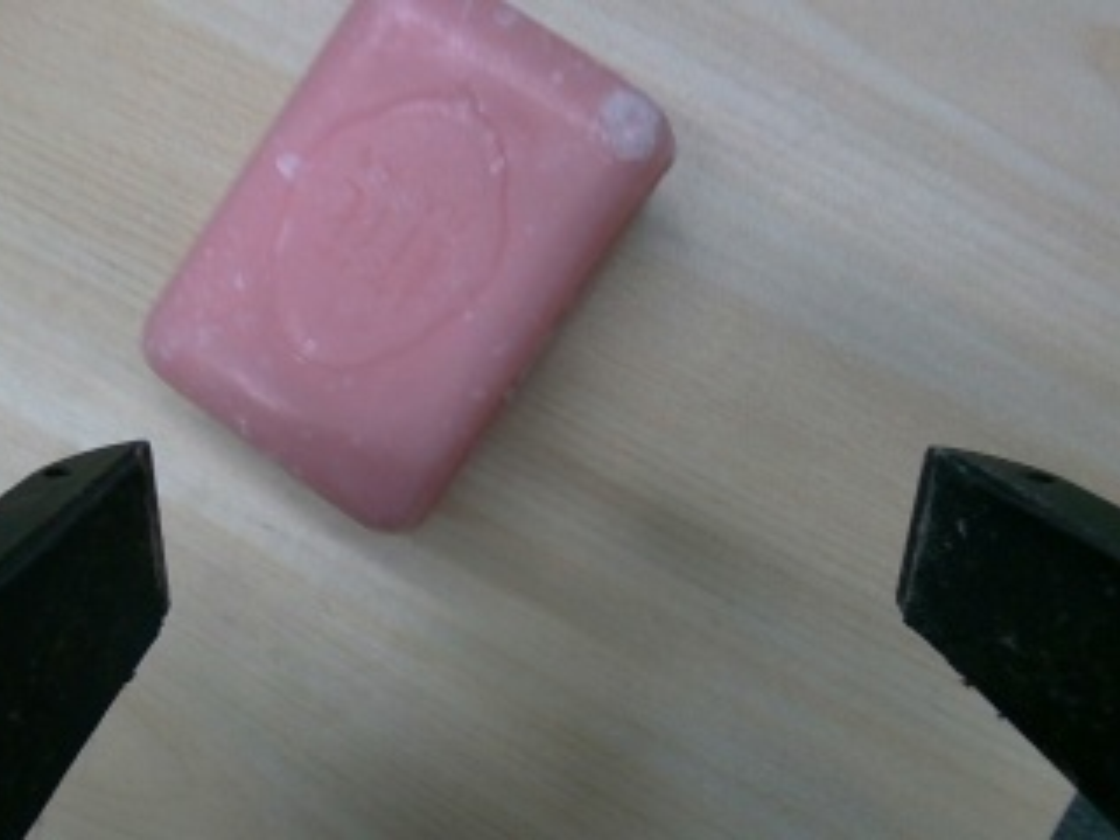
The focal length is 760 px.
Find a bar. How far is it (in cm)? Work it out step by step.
Pixel: (411, 264)
Edge pixels: (263, 142), (545, 338)
Span in pixels = sqrt((545 - 263)**2 + (338 - 142)**2) = 343 px
Physical span ~ 5.0 cm
Distance from the camera = focal length * physical span / span in pixels = 760 * 5.0 / 343 = 11.1 cm
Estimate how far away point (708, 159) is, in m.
0.133
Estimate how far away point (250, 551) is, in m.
0.143
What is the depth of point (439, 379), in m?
0.108
